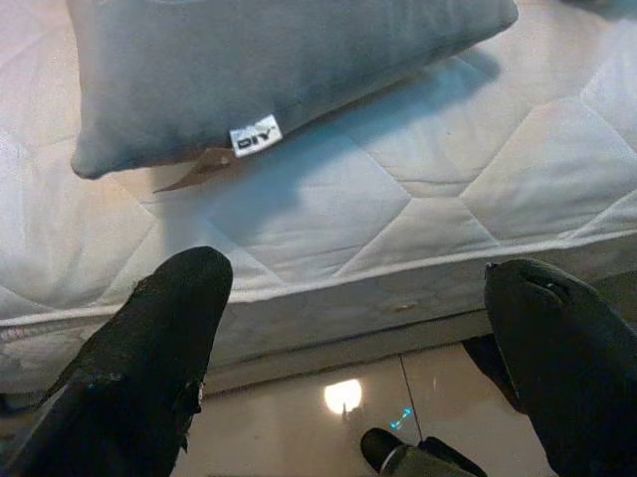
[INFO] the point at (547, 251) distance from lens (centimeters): 34.7
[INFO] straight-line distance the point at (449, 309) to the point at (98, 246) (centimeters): 37.6
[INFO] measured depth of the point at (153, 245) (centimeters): 29.9
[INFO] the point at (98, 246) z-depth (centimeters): 30.1
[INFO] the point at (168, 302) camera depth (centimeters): 7.3
